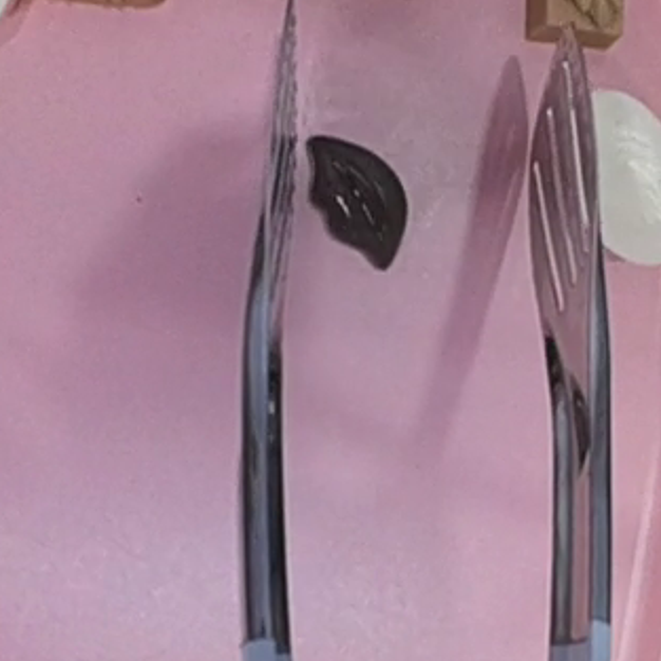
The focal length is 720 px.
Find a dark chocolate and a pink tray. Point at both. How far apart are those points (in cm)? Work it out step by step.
Dark chocolate: at (357, 193), depth ≈ 15.0 cm
Pink tray: at (34, 414), depth ≈ 15.6 cm
Offset across the image ≈ 9.2 cm
Depth offset = 15.6 − 15.0 = 0.6 cm
Total distance = √(offset across the image² + depth offset²) = √(9.2² + 0.6²) = 9.2 cm
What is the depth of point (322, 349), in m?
0.162
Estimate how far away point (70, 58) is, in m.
0.134
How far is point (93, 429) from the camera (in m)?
0.159
